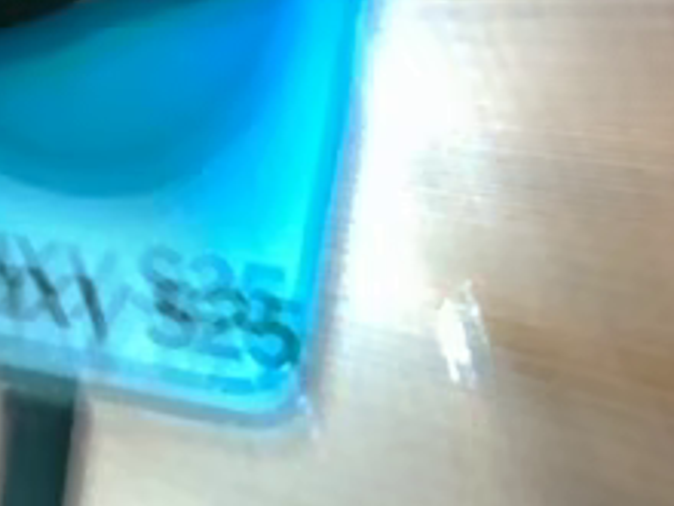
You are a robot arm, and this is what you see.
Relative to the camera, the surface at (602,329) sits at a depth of 12.0 inches.
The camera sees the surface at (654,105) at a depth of 12.0 inches.
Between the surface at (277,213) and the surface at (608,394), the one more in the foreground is the surface at (277,213).
